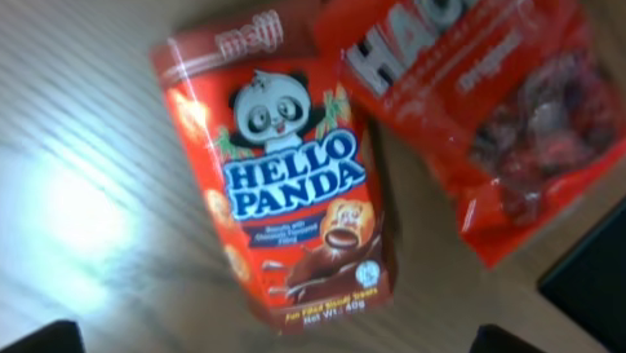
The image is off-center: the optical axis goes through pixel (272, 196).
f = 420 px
### Report the 3D vector pointing from the gripper's fingertips to the red packet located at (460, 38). Axes: x right, y down, z forward. Units: inches.
(2.9, -3.8, 2.7)

